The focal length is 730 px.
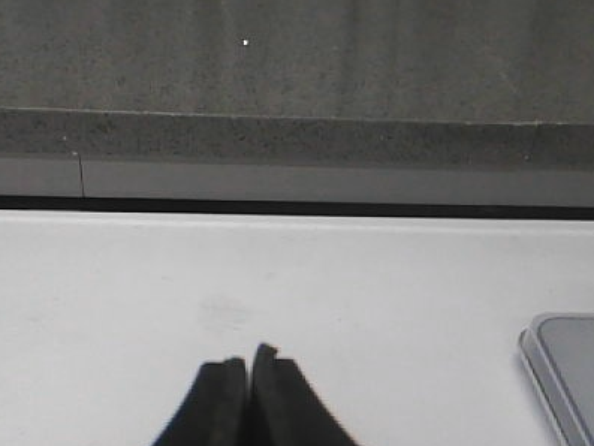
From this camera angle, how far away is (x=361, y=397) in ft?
1.579

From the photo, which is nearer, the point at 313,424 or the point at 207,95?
the point at 313,424

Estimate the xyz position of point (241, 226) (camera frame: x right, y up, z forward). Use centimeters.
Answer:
(-4.8, -0.3, 62.9)

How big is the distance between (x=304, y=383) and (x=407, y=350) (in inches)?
16.65

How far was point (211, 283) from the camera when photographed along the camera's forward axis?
563mm

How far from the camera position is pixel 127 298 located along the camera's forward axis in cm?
53.9

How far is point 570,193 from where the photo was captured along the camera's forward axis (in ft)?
2.180

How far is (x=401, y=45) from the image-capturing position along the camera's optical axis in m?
0.738

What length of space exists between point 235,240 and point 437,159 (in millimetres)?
183

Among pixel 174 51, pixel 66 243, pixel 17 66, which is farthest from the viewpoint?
pixel 174 51

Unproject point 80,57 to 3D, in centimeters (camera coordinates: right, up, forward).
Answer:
(-19.7, 15.0, 65.8)

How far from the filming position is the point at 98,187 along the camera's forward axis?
62.2cm

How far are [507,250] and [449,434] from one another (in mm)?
212

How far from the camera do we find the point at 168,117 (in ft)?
1.922

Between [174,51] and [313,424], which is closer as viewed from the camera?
[313,424]

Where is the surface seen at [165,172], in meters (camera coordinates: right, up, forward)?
(-0.112, 0.043, 0.619)

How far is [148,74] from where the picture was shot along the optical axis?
64.3cm

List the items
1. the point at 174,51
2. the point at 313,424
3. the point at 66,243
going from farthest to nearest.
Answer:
1. the point at 174,51
2. the point at 66,243
3. the point at 313,424

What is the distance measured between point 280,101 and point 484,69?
20.8cm

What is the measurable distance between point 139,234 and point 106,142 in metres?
0.080

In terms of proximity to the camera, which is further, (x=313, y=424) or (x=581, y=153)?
(x=581, y=153)

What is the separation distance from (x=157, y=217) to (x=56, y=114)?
121mm

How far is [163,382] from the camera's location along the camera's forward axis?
47.6cm
